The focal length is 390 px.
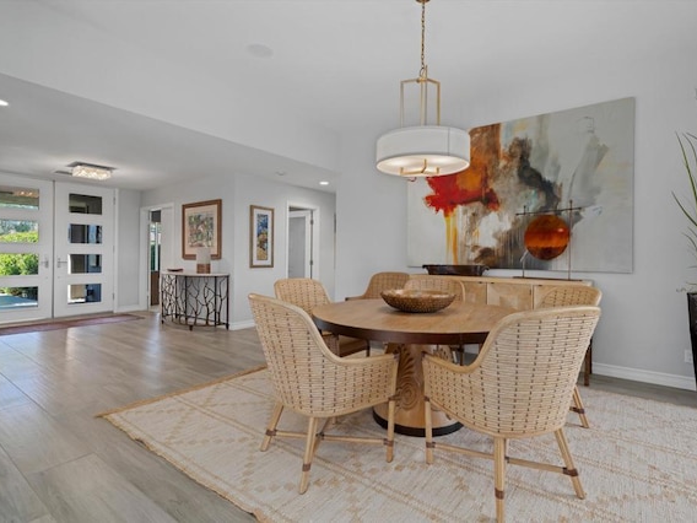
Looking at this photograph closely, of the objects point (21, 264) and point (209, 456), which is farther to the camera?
point (21, 264)

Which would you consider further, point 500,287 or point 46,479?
point 500,287

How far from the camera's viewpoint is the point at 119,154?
4.78 metres

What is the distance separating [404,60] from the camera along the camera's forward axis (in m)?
3.25

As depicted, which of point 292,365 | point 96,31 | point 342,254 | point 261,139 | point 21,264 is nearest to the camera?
point 292,365

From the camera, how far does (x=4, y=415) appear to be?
2.58 metres

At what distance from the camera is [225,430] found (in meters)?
2.36

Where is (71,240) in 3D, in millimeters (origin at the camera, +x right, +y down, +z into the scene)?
(-4645, -360, 6771)

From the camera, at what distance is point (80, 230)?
687cm

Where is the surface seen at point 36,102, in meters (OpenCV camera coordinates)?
(-2.34, -1.19, 3.03)

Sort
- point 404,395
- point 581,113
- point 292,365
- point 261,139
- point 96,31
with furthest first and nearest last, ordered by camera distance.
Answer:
point 261,139
point 581,113
point 96,31
point 404,395
point 292,365

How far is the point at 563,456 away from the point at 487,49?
2.89m

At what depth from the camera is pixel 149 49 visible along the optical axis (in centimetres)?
315

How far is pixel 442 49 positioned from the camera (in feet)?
10.1

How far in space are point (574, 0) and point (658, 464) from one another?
273 cm

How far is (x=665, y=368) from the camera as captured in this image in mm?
3101

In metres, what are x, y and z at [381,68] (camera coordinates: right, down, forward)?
(0.29, -1.67, 3.39)

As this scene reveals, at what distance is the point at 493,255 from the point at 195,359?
3166mm

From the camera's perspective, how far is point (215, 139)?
150 inches

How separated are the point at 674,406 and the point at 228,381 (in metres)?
3.31

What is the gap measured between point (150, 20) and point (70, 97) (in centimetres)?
78

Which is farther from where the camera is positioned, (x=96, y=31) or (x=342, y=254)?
(x=342, y=254)

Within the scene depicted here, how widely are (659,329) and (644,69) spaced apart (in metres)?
2.15
